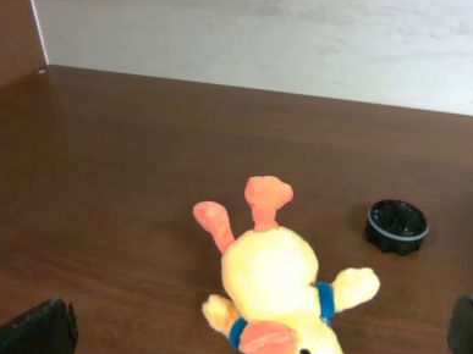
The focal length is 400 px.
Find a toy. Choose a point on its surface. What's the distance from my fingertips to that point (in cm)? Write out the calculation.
Where the fingertips would meet: pixel (262, 318), depth ≈ 9.5 cm
Toy: pixel (273, 317), depth ≈ 23.9 cm
Ahead = object depth - fingertip depth = 23.9 - 9.5 = 14.4 cm
Right of the fingertips ≈ 0.5 cm
Down from the fingertips ≈ 5.0 cm
Straight-line distance = √(ahead² + right² + down²) = √(14.4² + 0.5² + 5.0²) = 15.3 cm
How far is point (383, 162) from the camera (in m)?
0.463
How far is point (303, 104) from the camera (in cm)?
59.6
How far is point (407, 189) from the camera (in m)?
0.420
